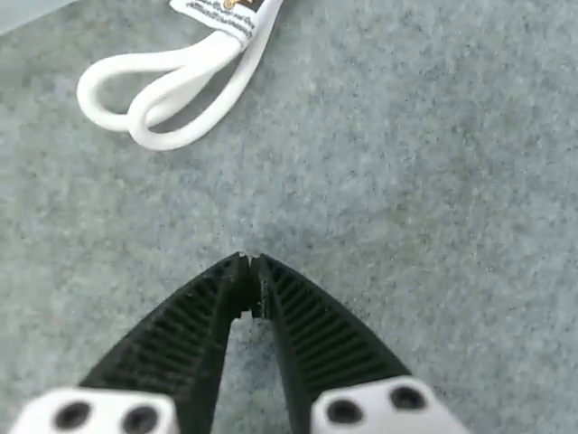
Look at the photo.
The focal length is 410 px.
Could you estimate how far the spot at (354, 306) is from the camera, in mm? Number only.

147

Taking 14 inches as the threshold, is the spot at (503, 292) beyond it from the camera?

No.

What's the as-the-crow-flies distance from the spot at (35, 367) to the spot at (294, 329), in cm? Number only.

8.5

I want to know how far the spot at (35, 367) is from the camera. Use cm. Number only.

12.6

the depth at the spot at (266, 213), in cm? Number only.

14.3

